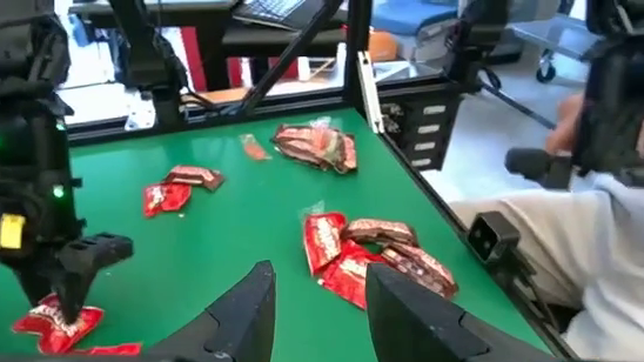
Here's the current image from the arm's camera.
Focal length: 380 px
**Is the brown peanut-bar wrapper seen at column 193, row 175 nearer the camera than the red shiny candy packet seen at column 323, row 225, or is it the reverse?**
Closer: the red shiny candy packet

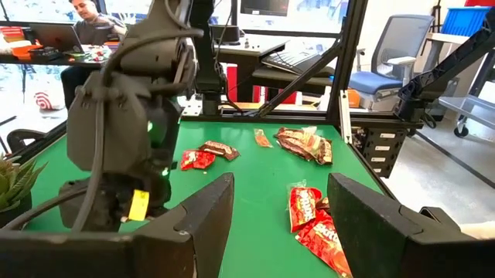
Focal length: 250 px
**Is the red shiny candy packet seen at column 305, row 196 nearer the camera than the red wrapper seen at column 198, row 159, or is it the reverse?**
Closer: the red shiny candy packet

